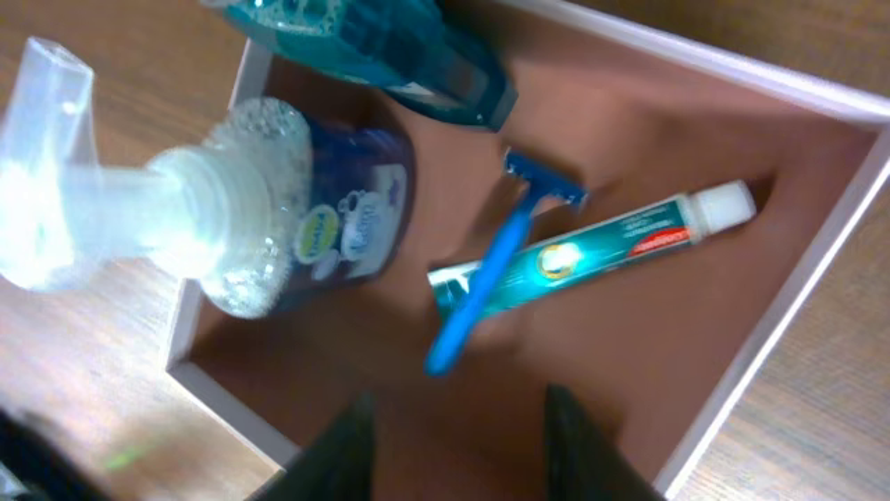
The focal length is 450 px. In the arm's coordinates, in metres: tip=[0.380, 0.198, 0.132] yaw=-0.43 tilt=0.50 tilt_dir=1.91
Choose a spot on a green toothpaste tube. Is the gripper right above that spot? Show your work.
Green toothpaste tube: at (665, 227)
Going straight down, the gripper lands at: (542, 299)
Error right in the picture ≈ 0.052 m
Error up in the picture ≈ 0.037 m
Picture right, in the arm's axes = (cos(yaw), sin(yaw)) = (cos(-0.43), sin(-0.43)) = (0.909, -0.417)
Picture up, in the arm's axes = (-sin(yaw), cos(yaw)) = (0.417, 0.909)
Move = error right * picture right + error up * picture up = 0.052 * (0.909, -0.417) + 0.037 * (0.417, 0.909) = (0.063, 0.012) m
New position = tip + move = (0.380, 0.198) + (0.063, 0.012) = (0.443, 0.210) m
Length of the move = sqrt(0.063^2 + 0.012^2) = 0.064 m
Lined up (within 0.02 m)? 0.064 >= 0.02, so no
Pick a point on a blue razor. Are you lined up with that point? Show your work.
Blue razor: at (548, 185)
Going straight down, the gripper lands at: (542, 299)
Error right in the picture ≈ 0.003 m
Error up in the picture ≈ 0.055 m
Picture right, in the arm's axes = (cos(yaw), sin(yaw)) = (cos(-0.43), sin(-0.43)) = (0.909, -0.417)
Picture up, in the arm's axes = (-sin(yaw), cos(yaw)) = (0.417, 0.909)
Move = error right * picture right + error up * picture up = 0.003 * (0.909, -0.417) + 0.055 * (0.417, 0.909) = (0.026, 0.049) m
New position = tip + move = (0.380, 0.198) + (0.026, 0.049) = (0.406, 0.247) m
Length of the move = sqrt(0.026^2 + 0.049^2) = 0.055 m
Lined up (within 0.02 m)? 0.055 >= 0.02, so no
